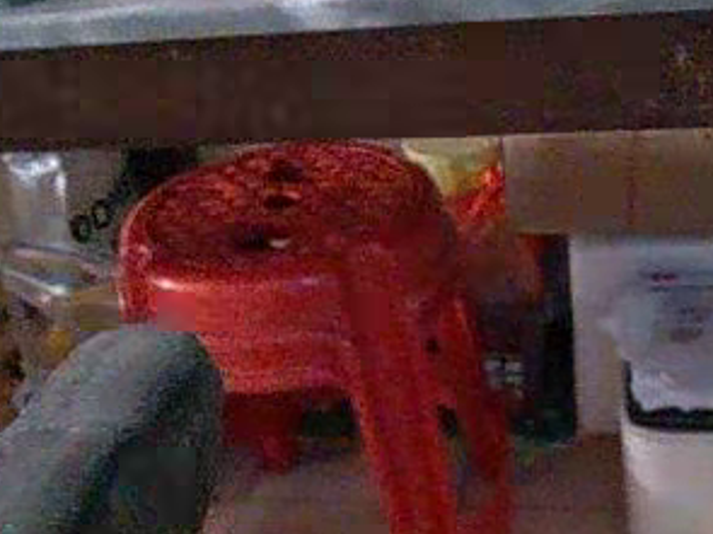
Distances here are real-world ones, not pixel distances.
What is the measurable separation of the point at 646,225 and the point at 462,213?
0.219 meters

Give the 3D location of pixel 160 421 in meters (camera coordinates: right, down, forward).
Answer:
(-0.016, 0.013, 0.085)

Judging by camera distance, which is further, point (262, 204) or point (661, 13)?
point (262, 204)

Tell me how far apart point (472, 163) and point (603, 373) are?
0.299 m

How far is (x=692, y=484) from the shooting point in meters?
0.958

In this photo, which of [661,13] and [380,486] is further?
[380,486]

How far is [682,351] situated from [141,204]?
1.779 feet

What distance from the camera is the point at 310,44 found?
1.841 feet

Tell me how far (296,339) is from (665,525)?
1.573 feet

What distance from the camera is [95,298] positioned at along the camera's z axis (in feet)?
3.602

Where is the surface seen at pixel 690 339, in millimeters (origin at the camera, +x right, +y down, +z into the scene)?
(338, 73, 958)

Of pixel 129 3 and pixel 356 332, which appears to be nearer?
pixel 129 3

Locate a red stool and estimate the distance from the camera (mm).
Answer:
(327, 370), 822 mm

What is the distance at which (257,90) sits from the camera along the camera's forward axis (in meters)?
0.588

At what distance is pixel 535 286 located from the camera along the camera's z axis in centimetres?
119.4

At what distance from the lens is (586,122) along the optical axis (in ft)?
1.852

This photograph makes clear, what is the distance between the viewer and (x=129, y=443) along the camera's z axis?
0.079 meters

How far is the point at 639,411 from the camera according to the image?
0.922 meters
